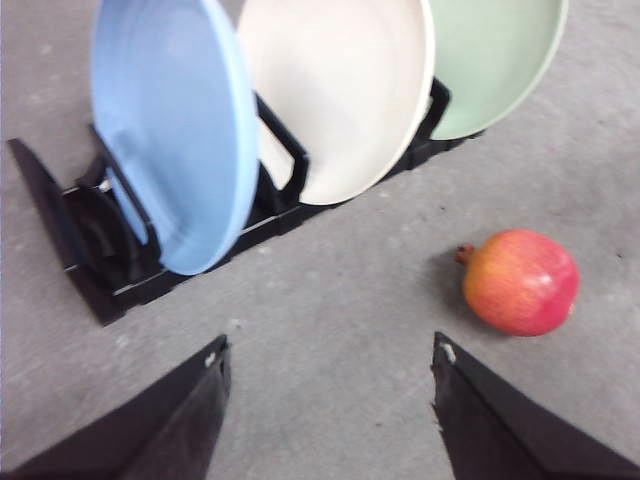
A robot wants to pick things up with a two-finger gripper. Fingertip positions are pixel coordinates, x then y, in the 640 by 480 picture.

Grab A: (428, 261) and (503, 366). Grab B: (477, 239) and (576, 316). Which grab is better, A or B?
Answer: B

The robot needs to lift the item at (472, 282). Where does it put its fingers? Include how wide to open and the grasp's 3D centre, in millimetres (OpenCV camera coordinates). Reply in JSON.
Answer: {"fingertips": [[485, 236], [562, 333]], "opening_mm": 90, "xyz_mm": [144, 33, 348]}

